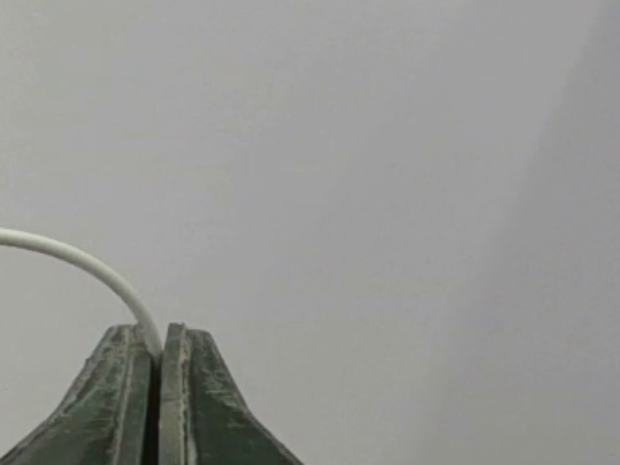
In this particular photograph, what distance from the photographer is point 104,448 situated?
97 mm

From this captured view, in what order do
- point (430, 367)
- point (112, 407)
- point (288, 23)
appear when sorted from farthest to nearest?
point (430, 367)
point (288, 23)
point (112, 407)

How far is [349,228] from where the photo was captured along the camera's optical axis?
0.66 meters

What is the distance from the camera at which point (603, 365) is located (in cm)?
66.8

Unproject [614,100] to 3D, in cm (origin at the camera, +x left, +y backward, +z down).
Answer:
(-17.2, -63.5, -7.6)

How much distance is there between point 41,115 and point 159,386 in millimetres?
561

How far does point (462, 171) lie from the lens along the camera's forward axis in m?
0.65

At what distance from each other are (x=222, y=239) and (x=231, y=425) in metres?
0.56

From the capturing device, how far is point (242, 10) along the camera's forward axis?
631 mm

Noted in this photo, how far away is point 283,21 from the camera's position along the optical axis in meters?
0.63

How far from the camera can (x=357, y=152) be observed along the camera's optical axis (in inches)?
25.48

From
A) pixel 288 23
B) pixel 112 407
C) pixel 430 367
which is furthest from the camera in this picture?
pixel 430 367

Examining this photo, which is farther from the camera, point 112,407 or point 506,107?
point 506,107

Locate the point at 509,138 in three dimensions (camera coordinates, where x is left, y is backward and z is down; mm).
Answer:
(-115, -642, -56)

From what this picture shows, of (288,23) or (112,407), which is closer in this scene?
(112,407)

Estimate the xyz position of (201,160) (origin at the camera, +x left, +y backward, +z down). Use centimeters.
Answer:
(7.0, -65.1, -4.5)

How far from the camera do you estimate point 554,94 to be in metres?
0.64

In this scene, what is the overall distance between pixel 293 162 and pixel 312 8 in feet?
0.30

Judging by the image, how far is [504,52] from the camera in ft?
2.07

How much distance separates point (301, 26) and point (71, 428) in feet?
1.80

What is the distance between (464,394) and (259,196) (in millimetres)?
179

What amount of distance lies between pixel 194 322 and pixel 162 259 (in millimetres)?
46
